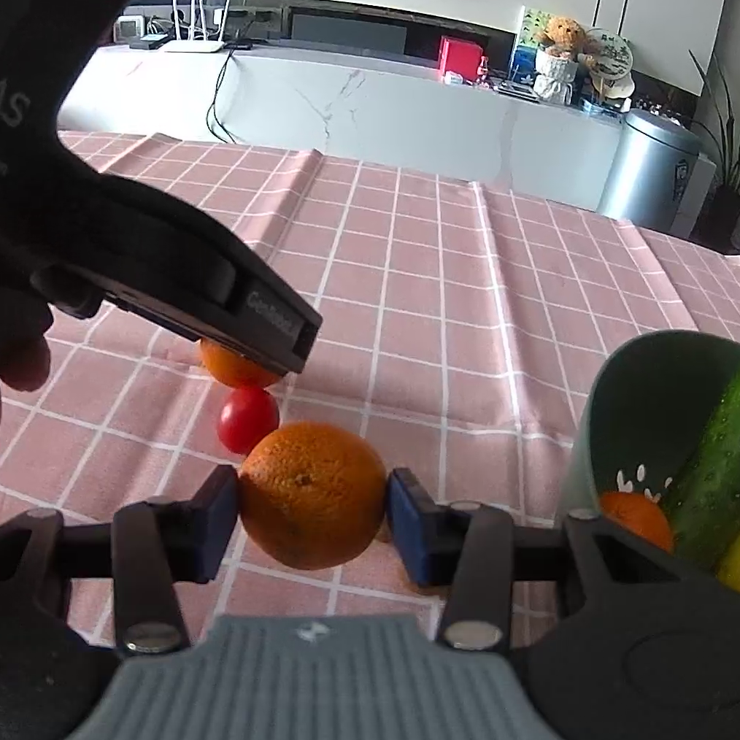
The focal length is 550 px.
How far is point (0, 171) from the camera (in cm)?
8.7
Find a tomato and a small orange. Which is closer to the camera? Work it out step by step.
Tomato: pixel (247, 419), depth ~ 22.3 cm
Small orange: pixel (312, 495), depth ~ 11.9 cm
Compare the depths: 11.9 < 22.3
Closer to the camera: small orange
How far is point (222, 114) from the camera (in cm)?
160.7
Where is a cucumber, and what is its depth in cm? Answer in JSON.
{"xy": [706, 501], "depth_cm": 16.3}
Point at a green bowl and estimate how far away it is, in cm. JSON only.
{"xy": [657, 392], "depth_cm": 20.6}
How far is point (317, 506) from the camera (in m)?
0.118
